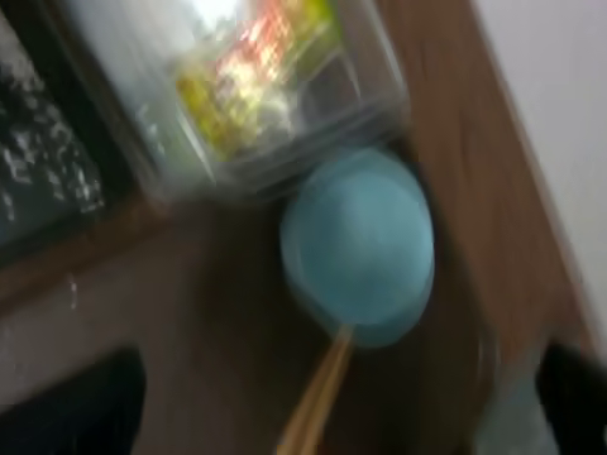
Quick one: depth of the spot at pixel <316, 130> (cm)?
Approximately 29.9 centimetres.
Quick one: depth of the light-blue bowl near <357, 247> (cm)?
Approximately 27.9 centimetres.
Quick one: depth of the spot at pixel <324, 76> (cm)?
Approximately 27.5 centimetres.
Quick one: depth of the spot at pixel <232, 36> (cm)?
Approximately 25.8 centimetres.
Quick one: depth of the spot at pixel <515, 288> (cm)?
Approximately 44.3 centimetres.
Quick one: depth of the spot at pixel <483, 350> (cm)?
Approximately 40.5 centimetres.
